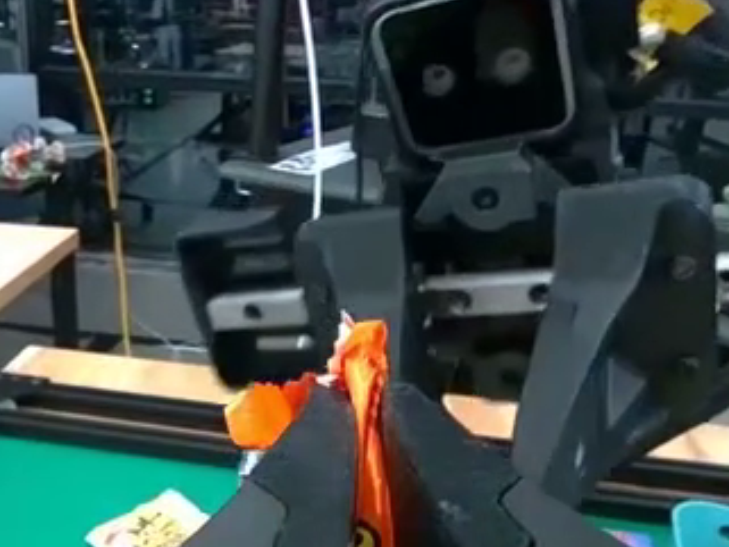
the orange packet at (357, 405) depth (from camera)	10 cm
the orange packet at (357, 405) distance from the surface at (241, 262)	12 cm
the surface at (241, 23) distance to camera	345 cm
farther one between the surface at (203, 7) and the surface at (384, 400)	the surface at (203, 7)
the surface at (478, 391) / the surface at (203, 7) distance	354 cm
the surface at (605, 280) camera distance	16 cm
